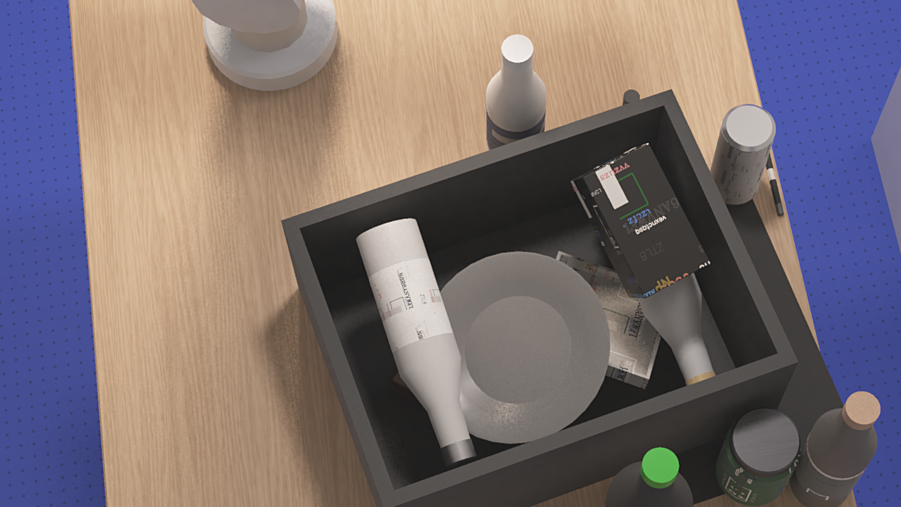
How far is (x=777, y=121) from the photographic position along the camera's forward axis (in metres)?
2.91

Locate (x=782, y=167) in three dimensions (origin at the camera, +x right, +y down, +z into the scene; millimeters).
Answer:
(512, -133, 2876)

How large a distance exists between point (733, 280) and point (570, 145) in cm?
20.4

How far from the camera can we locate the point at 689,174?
5.903 ft

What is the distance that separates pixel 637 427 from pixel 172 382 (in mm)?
488

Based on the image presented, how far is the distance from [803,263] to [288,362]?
1.16 meters

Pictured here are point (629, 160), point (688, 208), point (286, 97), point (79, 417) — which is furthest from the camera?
point (79, 417)

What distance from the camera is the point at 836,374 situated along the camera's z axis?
274.4 cm

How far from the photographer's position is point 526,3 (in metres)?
2.05

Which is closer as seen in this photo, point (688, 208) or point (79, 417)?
point (688, 208)

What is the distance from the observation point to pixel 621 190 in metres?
1.72

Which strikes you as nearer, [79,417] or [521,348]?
[521,348]

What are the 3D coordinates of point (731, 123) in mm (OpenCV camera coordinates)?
(276, -128, 1836)

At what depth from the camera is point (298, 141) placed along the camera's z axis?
199.0cm

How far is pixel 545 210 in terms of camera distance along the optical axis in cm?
193.5

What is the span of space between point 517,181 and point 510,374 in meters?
0.20

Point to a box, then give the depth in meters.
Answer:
(640, 222), 1.717 meters

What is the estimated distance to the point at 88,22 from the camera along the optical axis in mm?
2053
